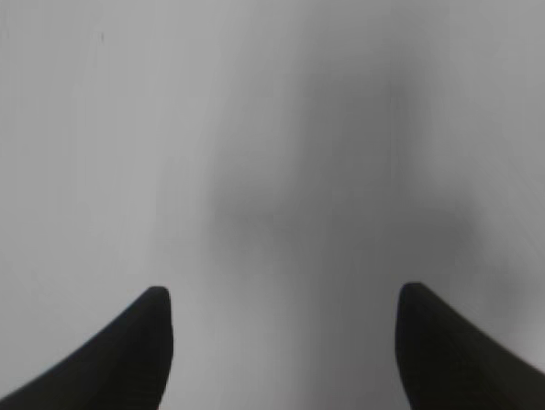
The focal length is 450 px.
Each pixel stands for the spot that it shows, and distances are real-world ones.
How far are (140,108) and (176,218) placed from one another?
62mm

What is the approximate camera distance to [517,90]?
17.6 cm

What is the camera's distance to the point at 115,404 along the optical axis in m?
0.075

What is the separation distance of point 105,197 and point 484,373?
20.4cm

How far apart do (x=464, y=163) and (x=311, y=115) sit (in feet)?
0.224

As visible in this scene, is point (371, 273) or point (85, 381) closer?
point (85, 381)

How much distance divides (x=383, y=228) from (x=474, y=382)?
116mm

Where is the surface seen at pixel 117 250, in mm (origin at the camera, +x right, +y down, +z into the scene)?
(-79, 23, 232)

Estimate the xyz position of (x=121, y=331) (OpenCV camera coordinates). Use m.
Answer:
(-0.031, 0.026, 0.095)

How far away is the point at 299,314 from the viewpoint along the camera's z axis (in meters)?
0.200

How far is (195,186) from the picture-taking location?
0.221 m

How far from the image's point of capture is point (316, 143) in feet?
0.665

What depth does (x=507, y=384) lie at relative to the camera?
0.074m

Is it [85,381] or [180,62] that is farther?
[180,62]

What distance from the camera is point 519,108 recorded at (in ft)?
0.575

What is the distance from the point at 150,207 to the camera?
0.228 metres

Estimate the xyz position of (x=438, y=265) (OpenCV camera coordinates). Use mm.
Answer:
(66, 24, 182)

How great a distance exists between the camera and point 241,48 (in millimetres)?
218

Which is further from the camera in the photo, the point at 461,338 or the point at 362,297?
the point at 362,297

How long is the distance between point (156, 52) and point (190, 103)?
0.036m

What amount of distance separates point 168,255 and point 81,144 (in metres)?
0.081
